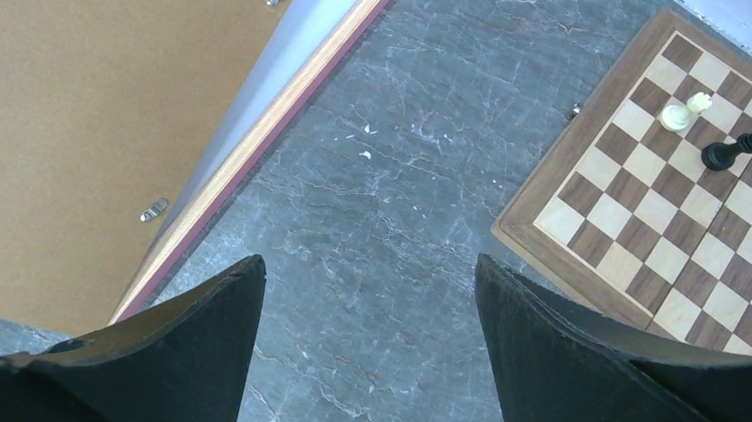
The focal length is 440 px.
**Question:** Looking at the gripper, is the small metal clip at <159, 206> off to its left or its right?
**Answer:** Left!

**Question:** How far forward until the jaws are level with the board at <653, 234>?
**Answer:** 13.5 cm more.

**Question:** Please tell me the depth of the small metal clip at <159, 206> as seen from the camera.
**Answer:** Maybe 32.8 cm.

**Question:** sideways move needed to align with the board at <653, 234>?
**Answer:** Looks like 23.9 cm right.

